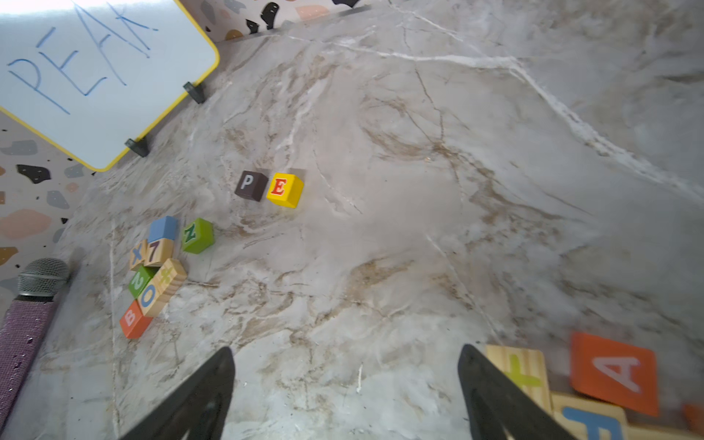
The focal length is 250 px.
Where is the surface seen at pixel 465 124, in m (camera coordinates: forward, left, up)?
(0.224, -0.108, 0.080)

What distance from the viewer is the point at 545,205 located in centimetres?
18.0

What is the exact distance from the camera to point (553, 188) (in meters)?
0.181

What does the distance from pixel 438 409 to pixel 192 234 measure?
29.0cm

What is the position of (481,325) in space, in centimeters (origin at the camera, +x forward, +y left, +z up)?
(17.1, -9.4, -6.9)

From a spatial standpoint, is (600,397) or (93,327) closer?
(600,397)

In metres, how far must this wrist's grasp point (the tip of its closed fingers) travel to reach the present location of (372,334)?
0.108

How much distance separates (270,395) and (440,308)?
159 millimetres

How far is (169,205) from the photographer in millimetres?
357

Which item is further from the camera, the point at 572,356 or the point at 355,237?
the point at 355,237

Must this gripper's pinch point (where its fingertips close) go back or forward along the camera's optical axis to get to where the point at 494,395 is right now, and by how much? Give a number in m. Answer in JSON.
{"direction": "back", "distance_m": 0.022}

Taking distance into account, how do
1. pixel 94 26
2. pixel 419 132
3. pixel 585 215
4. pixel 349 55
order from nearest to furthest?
pixel 585 215 < pixel 419 132 < pixel 349 55 < pixel 94 26

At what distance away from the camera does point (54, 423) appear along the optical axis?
300mm

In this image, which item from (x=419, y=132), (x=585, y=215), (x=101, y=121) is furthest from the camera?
(x=101, y=121)

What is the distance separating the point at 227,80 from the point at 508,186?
1.421 ft

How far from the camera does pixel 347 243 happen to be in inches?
9.05

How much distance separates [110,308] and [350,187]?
0.361 meters

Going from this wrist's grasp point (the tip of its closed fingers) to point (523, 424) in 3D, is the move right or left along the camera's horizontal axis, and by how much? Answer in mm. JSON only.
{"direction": "right", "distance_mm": 44}

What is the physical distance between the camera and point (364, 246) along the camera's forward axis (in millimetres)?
223

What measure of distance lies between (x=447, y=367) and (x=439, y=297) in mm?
44

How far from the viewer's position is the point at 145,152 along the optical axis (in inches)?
16.76

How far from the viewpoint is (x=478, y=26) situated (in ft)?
0.833

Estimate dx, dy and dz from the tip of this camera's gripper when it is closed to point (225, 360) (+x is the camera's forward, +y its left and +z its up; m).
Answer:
(-0.006, 0.044, 0.003)

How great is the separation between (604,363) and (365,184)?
0.194 metres

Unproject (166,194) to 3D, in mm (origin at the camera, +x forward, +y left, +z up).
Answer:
(369, 270, 33)

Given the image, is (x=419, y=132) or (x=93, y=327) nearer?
(x=419, y=132)

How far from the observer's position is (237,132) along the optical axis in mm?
352
